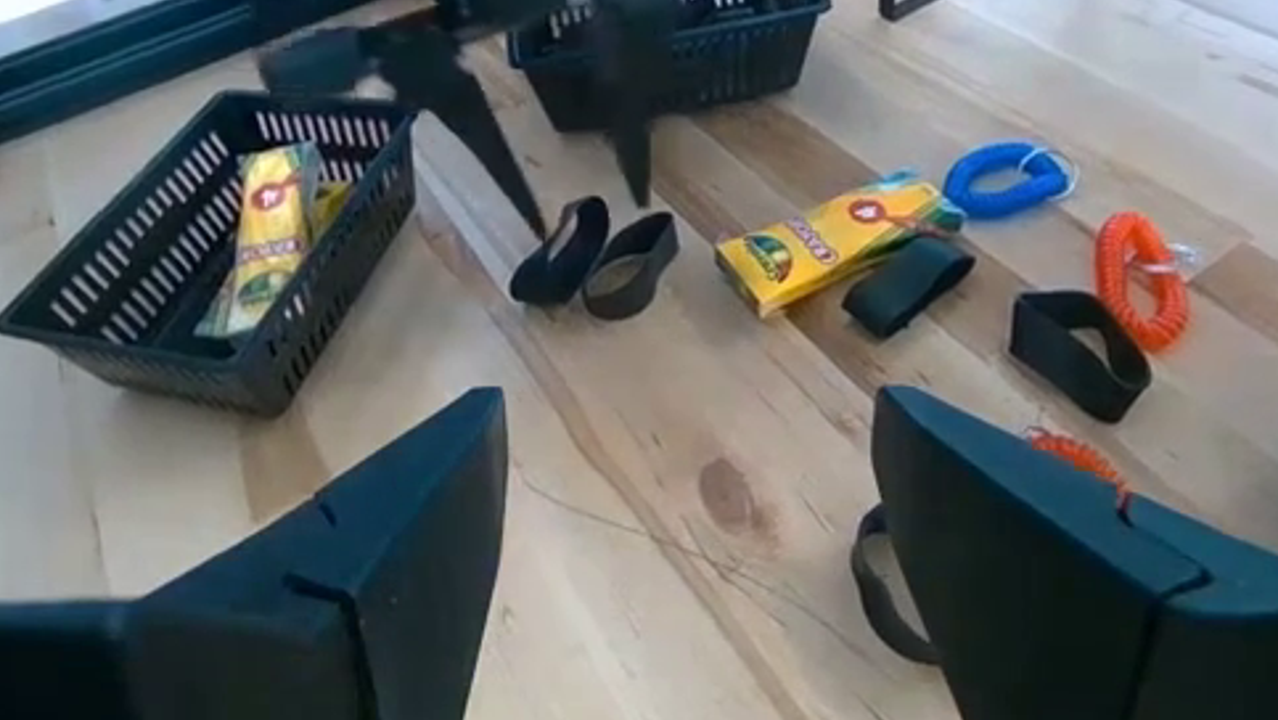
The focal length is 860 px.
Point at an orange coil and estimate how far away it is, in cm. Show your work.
Pixel: (1128, 242)
Opposite edges: (1103, 225), (1176, 336)
Apparent span = √((1176 − 1103)² + (336 − 225)²) = 133 px
True span ≈ 5.3 cm
Depth = focal length × true span ÷ apparent span = 860 × 5.3 ÷ 133 = 34.3 cm
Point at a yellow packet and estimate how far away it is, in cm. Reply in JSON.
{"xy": [781, 260], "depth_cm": 34.4}
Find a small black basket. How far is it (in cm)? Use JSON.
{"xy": [742, 48], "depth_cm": 41.7}
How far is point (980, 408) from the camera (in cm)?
30.6
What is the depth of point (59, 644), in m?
0.03
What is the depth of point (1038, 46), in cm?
45.5
